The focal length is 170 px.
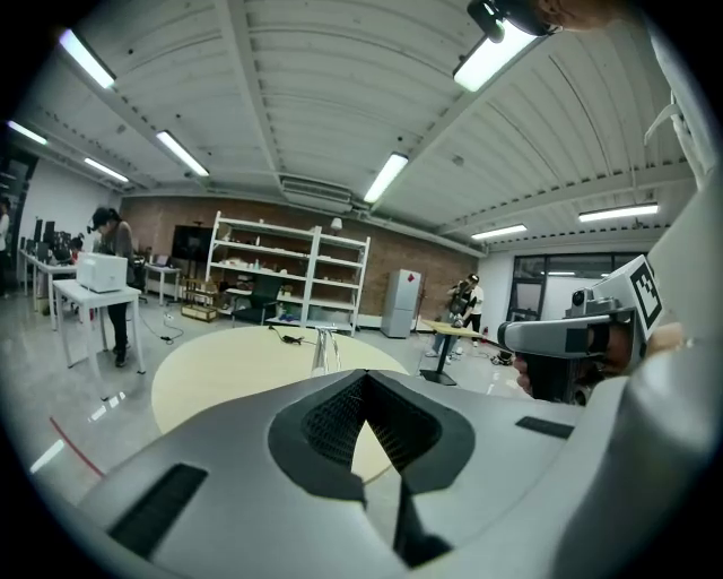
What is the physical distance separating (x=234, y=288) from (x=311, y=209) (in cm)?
219.8

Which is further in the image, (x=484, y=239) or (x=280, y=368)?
(x=484, y=239)

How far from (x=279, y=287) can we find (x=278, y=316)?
83.1 cm

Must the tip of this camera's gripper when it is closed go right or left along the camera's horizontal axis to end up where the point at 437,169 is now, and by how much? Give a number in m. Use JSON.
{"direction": "right", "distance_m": 1.024}

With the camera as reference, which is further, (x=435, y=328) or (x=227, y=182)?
(x=227, y=182)

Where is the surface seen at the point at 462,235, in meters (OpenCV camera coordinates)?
(2.749, -1.429, 4.263)

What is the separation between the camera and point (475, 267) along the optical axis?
478.2 centimetres

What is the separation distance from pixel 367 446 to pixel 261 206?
418.0cm

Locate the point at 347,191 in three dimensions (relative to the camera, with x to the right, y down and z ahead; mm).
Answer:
(-299, -1750, 2883)

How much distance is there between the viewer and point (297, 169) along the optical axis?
2468mm

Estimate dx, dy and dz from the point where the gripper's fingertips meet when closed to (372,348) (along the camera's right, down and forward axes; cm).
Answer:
(4.1, 29.9, 82.8)

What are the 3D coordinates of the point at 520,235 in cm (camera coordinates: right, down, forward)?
(384.6, -126.3, 323.2)

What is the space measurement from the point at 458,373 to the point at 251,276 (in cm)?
401.8

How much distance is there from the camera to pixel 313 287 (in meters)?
3.561

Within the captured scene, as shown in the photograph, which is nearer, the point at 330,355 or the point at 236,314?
the point at 330,355

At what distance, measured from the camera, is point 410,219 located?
4.026 meters

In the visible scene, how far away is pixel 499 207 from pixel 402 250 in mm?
2299

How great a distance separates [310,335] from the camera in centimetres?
98.7

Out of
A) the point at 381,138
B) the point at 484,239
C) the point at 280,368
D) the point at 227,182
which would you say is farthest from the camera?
the point at 484,239

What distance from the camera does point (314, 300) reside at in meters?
3.298

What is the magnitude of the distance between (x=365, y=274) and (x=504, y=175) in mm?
3144

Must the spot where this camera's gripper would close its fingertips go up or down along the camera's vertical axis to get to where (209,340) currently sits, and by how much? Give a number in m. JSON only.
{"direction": "down", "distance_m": 0.192}

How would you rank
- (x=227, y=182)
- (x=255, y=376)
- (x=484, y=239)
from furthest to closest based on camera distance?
(x=484, y=239) > (x=227, y=182) > (x=255, y=376)

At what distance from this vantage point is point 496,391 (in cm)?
171.7

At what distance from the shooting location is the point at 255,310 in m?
2.296

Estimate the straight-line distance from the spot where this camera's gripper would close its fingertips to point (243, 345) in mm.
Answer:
818

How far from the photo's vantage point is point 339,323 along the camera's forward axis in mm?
3585
